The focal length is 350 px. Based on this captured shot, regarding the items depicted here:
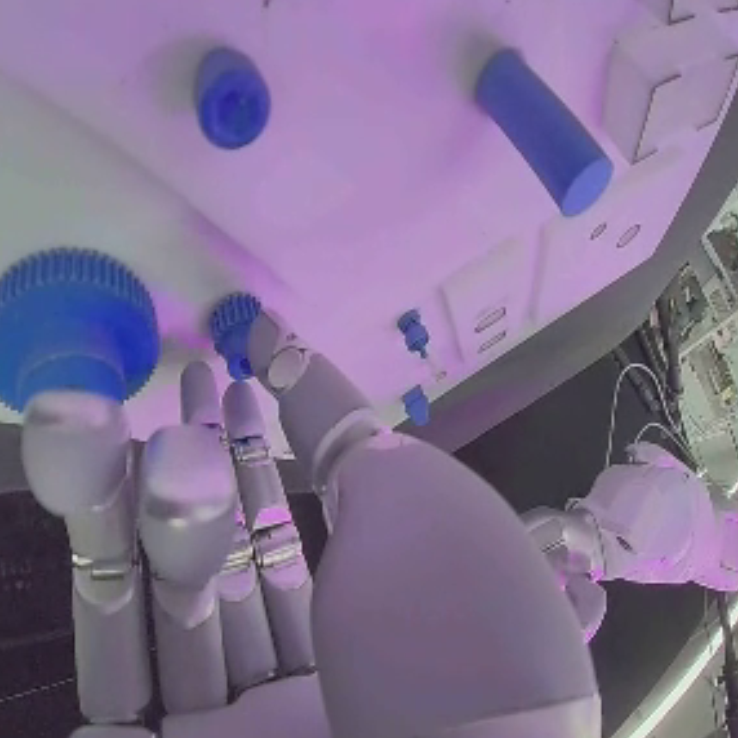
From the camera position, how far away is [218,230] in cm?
10.2

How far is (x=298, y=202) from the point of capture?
9.7 cm

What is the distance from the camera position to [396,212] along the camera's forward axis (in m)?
0.120

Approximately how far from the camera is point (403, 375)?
0.268 metres

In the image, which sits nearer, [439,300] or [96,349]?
[96,349]

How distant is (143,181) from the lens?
7.7 centimetres

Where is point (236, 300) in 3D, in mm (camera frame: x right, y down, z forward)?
(-49, -22, 125)

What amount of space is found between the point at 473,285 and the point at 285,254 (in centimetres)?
11.7

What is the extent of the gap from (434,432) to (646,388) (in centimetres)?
58.3

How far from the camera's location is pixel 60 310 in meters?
0.072

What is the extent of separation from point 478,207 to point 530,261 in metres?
0.069

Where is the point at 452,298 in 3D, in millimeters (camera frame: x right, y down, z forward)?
(46, -32, 194)

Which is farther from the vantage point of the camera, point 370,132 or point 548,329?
point 548,329

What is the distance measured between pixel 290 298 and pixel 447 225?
7.3 cm

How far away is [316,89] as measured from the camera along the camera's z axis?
7.3cm

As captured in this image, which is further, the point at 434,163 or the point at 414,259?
the point at 414,259

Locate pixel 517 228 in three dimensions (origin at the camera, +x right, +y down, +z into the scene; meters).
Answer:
(0.078, -0.062, 0.175)

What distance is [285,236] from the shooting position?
0.104 m

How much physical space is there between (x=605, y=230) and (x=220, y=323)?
0.232 metres

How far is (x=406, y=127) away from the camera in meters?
0.092

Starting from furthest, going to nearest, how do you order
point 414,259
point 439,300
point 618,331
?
point 618,331, point 439,300, point 414,259

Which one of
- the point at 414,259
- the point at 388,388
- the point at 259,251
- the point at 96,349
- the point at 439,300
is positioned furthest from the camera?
the point at 388,388

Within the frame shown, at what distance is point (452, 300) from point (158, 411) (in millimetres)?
162
